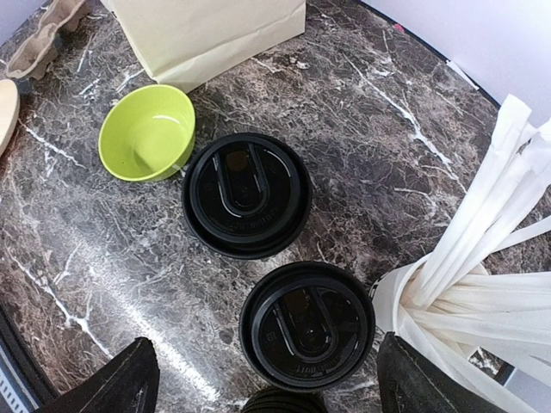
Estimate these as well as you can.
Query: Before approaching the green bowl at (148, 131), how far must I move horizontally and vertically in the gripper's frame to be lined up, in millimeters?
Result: Move the gripper 142 mm left and 29 mm up.
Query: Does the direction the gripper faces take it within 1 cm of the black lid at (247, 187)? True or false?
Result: false
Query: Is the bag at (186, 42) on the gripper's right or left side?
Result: The answer is left.
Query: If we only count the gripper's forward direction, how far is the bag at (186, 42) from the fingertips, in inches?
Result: 10 in or so.
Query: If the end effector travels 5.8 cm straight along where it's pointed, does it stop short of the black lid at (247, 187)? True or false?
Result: true
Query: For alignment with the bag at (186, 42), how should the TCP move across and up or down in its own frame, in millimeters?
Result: In the gripper frame, pointing the fingers straight at the bag at (186, 42) calls for a shift of 85 mm left and 126 mm up.
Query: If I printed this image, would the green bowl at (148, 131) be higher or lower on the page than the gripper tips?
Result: In the image, the green bowl at (148, 131) appears higher than the gripper tips.
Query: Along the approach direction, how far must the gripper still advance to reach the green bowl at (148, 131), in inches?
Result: 11 in forward.
